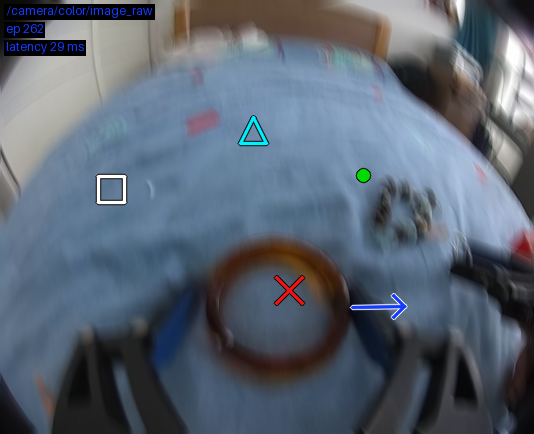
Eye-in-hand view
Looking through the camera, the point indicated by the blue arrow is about 0.100 metres away.
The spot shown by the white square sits 0.143 metres from the camera.
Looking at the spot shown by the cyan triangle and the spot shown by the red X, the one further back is the spot shown by the cyan triangle.
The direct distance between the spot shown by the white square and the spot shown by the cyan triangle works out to 0.159 metres.
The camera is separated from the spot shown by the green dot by 0.170 metres.
